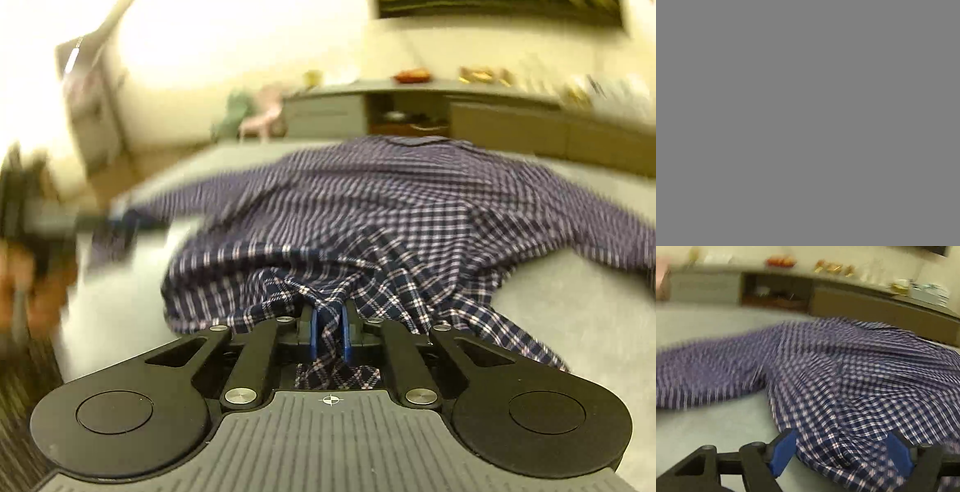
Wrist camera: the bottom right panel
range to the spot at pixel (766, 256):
5.2 ft
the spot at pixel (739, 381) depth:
1.0 ft
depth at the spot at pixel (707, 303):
4.8 ft
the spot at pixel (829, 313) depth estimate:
4.8 ft
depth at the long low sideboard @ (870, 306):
4.7 ft
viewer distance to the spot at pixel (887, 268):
5.2 ft
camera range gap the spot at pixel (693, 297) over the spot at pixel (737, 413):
3.8 ft
